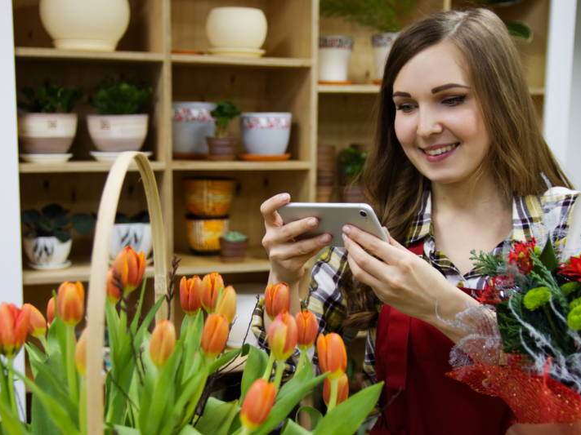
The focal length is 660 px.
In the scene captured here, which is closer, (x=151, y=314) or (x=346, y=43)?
(x=151, y=314)

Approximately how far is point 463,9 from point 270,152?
0.95m

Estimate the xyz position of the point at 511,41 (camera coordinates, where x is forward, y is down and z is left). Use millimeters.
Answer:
(1355, -364, -457)

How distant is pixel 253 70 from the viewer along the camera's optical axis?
2475mm

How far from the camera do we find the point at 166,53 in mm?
2050

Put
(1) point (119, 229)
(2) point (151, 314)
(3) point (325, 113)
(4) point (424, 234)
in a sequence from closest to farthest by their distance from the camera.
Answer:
(2) point (151, 314)
(4) point (424, 234)
(1) point (119, 229)
(3) point (325, 113)

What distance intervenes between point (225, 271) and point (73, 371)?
5.06ft

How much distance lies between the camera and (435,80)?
1.23m

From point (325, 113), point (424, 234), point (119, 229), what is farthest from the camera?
point (325, 113)

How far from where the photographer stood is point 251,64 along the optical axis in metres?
2.17

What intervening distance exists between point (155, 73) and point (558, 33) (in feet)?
4.84

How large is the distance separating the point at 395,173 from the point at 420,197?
0.28 ft

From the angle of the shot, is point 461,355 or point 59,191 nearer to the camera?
point 461,355

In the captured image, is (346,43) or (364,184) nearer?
(364,184)

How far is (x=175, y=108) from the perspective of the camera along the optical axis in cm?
219

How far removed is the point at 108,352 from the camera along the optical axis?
1898 mm

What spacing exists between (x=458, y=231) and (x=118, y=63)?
55.9 inches

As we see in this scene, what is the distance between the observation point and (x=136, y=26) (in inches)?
91.6

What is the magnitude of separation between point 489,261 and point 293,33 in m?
1.76

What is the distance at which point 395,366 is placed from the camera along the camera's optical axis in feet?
4.08

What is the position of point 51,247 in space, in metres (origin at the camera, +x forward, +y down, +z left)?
(2.04, 0.09, 0.74)

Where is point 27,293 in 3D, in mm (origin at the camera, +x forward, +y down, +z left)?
(2348, 269, 932)

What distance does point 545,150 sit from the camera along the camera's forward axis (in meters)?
1.40
